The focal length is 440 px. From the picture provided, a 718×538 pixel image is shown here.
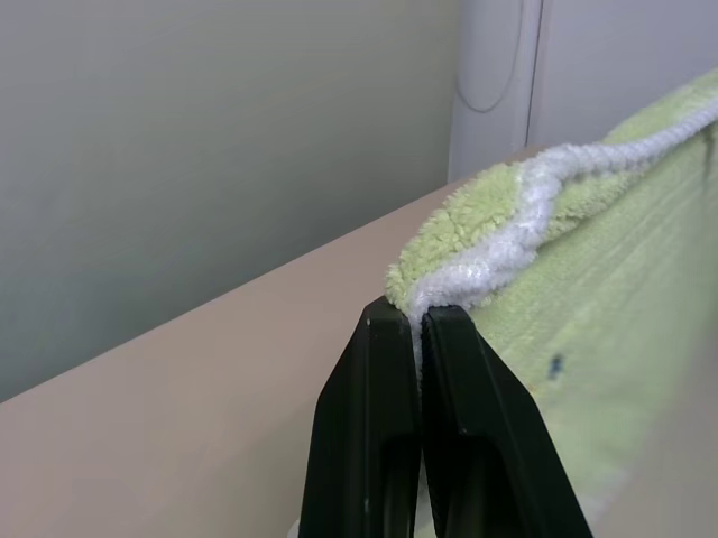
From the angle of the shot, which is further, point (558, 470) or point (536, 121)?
point (536, 121)

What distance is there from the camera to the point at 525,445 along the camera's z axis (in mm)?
60

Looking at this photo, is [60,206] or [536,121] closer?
[60,206]

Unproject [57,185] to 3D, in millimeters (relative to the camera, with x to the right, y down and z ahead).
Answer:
(-318, -90, 461)

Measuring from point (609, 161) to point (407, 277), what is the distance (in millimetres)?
66

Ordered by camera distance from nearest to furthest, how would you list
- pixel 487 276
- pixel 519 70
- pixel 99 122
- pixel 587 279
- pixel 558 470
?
pixel 558 470 < pixel 487 276 < pixel 587 279 < pixel 99 122 < pixel 519 70

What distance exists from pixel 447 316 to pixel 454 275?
0.010m

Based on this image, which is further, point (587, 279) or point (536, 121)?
point (536, 121)

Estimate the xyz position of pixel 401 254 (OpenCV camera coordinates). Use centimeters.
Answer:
(0.9, -0.3, 9.6)

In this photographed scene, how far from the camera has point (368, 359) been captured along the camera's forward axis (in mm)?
70

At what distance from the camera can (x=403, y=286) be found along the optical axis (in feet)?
0.291

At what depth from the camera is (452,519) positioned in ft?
0.218

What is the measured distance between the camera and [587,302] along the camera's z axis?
0.133 m

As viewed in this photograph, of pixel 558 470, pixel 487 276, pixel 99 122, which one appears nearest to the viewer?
pixel 558 470

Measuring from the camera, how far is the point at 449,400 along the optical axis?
0.212 ft

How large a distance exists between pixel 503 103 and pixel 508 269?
0.820 metres

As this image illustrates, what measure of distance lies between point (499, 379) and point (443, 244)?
3.2 cm

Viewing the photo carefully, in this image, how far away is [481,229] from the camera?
0.303 ft

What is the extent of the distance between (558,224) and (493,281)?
0.104 feet

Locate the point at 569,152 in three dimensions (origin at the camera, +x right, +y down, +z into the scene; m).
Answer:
(0.050, -0.028, 0.105)

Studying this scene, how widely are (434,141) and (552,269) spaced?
0.776 meters

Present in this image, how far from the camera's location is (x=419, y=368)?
0.079 m

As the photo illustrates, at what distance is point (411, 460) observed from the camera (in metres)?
0.062
